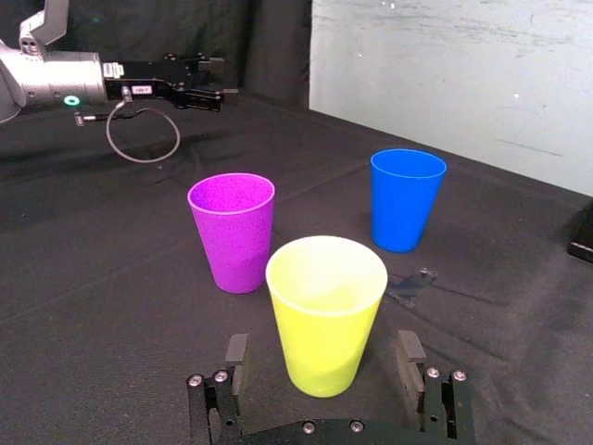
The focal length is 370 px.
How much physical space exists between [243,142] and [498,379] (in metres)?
0.476

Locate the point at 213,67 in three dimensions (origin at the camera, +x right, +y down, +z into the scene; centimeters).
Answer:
(-11.5, -21.4, 48.2)

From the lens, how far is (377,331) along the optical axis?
0.862ft

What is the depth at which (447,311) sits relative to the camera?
0.917 feet

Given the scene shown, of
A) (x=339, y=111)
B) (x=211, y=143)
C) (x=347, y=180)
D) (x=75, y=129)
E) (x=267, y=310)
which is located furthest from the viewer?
(x=339, y=111)

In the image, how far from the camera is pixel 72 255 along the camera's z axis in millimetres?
336

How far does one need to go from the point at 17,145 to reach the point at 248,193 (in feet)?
1.618

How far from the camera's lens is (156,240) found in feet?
1.169

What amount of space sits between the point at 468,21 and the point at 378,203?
59.6 centimetres

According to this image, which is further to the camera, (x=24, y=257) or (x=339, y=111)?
(x=339, y=111)

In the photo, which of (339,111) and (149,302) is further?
(339,111)

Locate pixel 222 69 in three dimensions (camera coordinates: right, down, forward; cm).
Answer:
(-10.4, -21.4, 48.8)

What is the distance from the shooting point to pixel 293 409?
213 mm

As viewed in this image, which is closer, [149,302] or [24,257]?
[149,302]

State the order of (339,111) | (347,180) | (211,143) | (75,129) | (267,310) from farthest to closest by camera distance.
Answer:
1. (339,111)
2. (75,129)
3. (211,143)
4. (347,180)
5. (267,310)

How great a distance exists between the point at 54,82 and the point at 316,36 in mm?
801

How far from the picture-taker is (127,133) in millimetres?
615

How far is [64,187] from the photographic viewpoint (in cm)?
45.1

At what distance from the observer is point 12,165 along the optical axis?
0.503 m

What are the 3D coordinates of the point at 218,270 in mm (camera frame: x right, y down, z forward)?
(-63, 32, 280)

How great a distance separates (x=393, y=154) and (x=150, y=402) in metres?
0.277

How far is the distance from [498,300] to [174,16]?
83.8cm

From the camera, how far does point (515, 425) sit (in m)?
0.205
